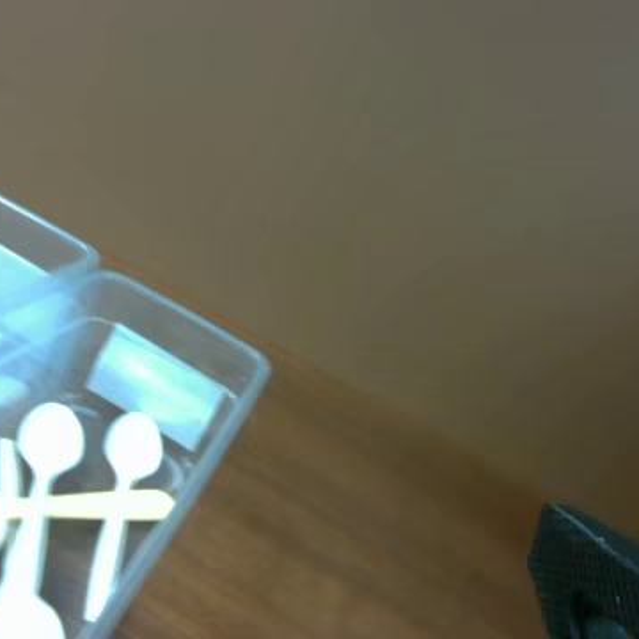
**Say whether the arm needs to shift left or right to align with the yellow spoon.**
Left.

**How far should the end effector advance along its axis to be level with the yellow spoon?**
7.4 inches.

